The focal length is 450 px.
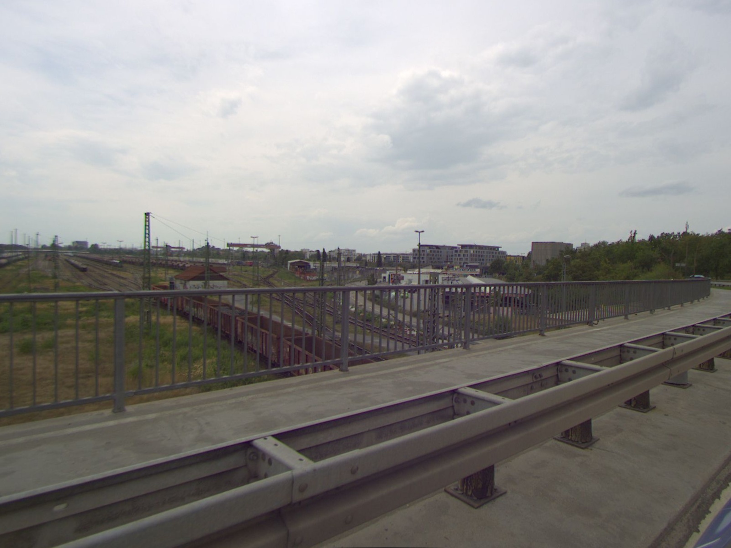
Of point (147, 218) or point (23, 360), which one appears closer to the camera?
point (23, 360)

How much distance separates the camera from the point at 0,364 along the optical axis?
4109 cm

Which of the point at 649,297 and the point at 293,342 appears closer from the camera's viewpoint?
the point at 649,297

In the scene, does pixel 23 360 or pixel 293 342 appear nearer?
pixel 293 342

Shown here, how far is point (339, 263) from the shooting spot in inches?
2723

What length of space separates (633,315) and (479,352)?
38.6 meters

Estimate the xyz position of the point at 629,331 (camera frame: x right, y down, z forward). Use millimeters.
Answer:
(5479, 1144, 9121)

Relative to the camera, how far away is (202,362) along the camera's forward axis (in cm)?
3840

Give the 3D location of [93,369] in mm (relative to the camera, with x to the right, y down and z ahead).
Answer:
(-22898, 7753, 39714)

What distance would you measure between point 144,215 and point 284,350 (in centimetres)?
2759

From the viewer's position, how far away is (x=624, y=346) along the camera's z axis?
738 cm

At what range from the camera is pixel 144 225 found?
2100 inches

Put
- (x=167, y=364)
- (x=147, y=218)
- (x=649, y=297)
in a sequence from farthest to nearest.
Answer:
1. (x=147, y=218)
2. (x=167, y=364)
3. (x=649, y=297)

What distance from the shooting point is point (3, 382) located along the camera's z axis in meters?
35.5

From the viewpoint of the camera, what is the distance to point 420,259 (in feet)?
144

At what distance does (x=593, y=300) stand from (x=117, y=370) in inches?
1573

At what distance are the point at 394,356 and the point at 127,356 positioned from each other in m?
25.7

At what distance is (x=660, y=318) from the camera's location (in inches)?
458

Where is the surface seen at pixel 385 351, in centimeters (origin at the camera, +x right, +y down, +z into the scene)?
(221, 779, 4754)

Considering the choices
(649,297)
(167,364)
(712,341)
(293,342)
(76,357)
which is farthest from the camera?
(76,357)

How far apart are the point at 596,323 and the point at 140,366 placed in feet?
117

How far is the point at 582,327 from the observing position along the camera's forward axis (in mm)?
9622

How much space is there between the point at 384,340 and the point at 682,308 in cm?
4249
